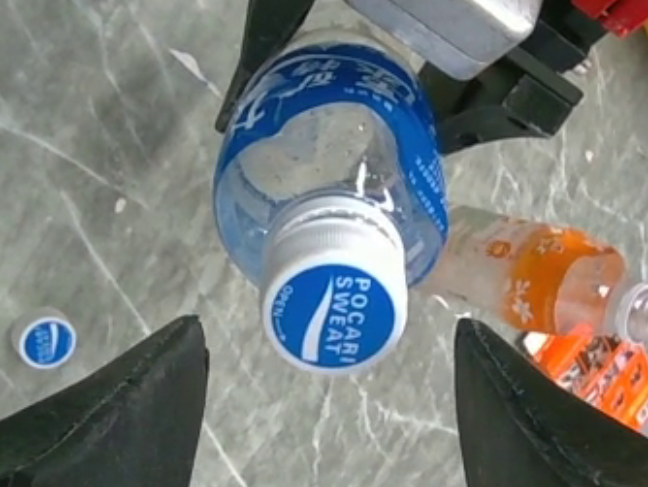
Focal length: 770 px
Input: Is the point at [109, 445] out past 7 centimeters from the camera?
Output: Yes
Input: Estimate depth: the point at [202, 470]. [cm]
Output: Looks like 50.0 centimeters.
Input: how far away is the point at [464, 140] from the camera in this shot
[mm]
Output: Roughly 271 millimeters.
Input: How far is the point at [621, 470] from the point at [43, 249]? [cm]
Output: roughly 38.1 centimeters
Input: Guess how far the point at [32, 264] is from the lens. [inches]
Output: About 16.1 inches from the camera.
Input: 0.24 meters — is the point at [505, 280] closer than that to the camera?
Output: No
